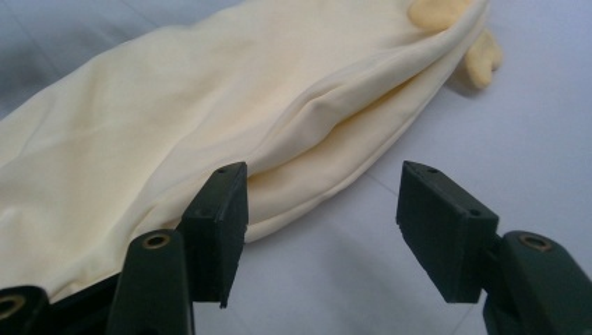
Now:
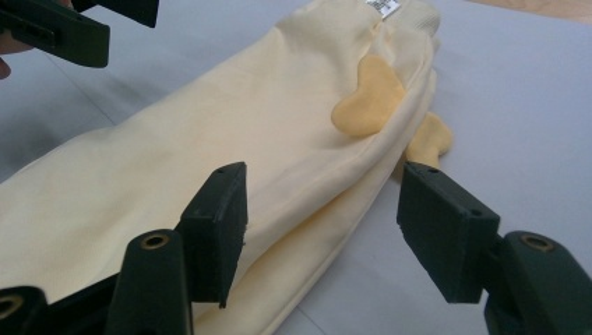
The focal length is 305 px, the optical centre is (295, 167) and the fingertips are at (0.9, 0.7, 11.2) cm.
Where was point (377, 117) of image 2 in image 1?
[446, 16]
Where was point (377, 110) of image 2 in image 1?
[447, 10]
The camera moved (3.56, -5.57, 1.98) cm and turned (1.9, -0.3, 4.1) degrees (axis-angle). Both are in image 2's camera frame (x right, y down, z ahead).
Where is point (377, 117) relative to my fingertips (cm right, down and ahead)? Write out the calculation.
In image 1: (446, 16)
Lens distortion: small
Without the rotation = (446, 16) rotated by (-1.9, 0.3, -4.1) degrees = (435, 18)
Parallax in y = 18 − 117 = -99 px
Pixels from centre = 18 − 167 = -149 px
Depth = (focal length × move down − pixels from centre × move ahead) ÷ parallax = (305 × (-5.57) − (-149) × 1.98) ÷ (-99) = (-1698.85 − (-295.02)) ÷ (-99) = -1403.83 ÷ (-99) = 14.2 cm
Right of the camera = (x − centre x) × depth ÷ focal length = (377 − 295) × 14.2 ÷ 305 = 3.8 cm
Down from the camera = (y − centre y) × depth ÷ focal length = (117 − 167) × 14.2 ÷ 305 = -2.3 cm
Offset = (right, down, depth) − fingertips = (3.8, -2.3, 14.2) − (0.9, 0.7, 11.2) = (2.9, -3.0, 3.0) cm
Between the fingers? no
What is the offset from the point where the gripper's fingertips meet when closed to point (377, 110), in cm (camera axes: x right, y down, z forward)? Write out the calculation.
In image 1: (447, 10)
Lens distortion: small
Without the rotation = (447, 10) rotated by (-1.9, 0.3, -4.1) degrees = (435, 12)
Parallax in y = 12 − 110 = -98 px
Pixels from centre = 12 − 167 = -155 px
Depth = (focal length × move down − pixels from centre × move ahead) ÷ parallax = (305 × (-5.57) − (-155) × 1.98) ÷ (-98) = (-1698.85 − (-306.9)) ÷ (-98) = -1391.95 ÷ (-98) = 14.2 cm
Right of the camera = (x − centre x) × depth ÷ focal length = (377 − 295) × 14.2 ÷ 305 = 3.8 cm
Down from the camera = (y − centre y) × depth ÷ focal length = (110 − 167) × 14.2 ÷ 305 = -2.7 cm
Offset = (right, down, depth) − fingertips = (3.8, -2.7, 14.2) − (0.9, 0.7, 11.2) = (2.9, -3.4, 3.0) cm
Between the fingers? no
